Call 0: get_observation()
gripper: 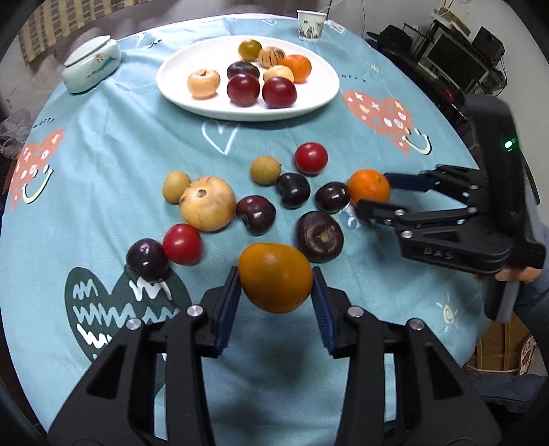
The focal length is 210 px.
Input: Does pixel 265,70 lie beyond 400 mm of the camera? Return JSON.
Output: {"value": false}
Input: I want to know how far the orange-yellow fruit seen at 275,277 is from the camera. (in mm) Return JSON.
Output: {"value_mm": 96}
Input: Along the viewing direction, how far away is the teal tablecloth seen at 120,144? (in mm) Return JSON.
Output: {"value_mm": 183}
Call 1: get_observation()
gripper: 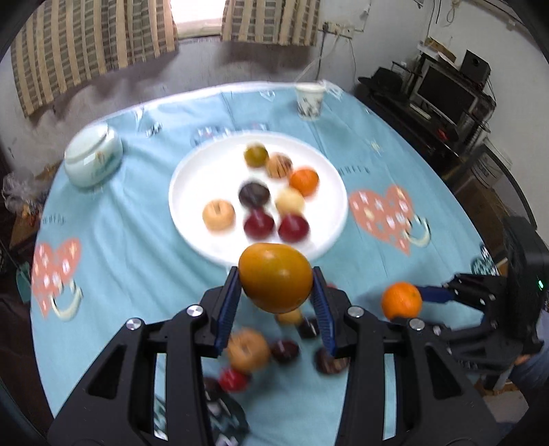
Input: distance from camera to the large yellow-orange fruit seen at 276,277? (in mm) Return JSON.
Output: {"value_mm": 98}
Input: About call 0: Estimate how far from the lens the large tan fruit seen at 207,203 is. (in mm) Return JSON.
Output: {"value_mm": 146}
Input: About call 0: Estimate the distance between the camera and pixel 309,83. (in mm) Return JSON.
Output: {"value_mm": 263}
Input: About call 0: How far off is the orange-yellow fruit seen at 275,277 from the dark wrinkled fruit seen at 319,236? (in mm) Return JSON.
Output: {"value_mm": 76}
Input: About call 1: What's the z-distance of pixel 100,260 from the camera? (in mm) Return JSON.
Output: {"value_mm": 218}
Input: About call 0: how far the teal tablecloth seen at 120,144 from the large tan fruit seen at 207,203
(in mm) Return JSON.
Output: {"value_mm": 152}
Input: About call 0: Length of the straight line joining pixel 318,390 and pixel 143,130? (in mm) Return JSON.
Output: {"value_mm": 308}
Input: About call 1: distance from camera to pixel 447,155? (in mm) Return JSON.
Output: {"value_mm": 808}
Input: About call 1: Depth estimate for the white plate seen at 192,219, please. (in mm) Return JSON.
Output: {"value_mm": 264}
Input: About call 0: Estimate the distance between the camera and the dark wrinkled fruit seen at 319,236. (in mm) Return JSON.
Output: {"value_mm": 161}
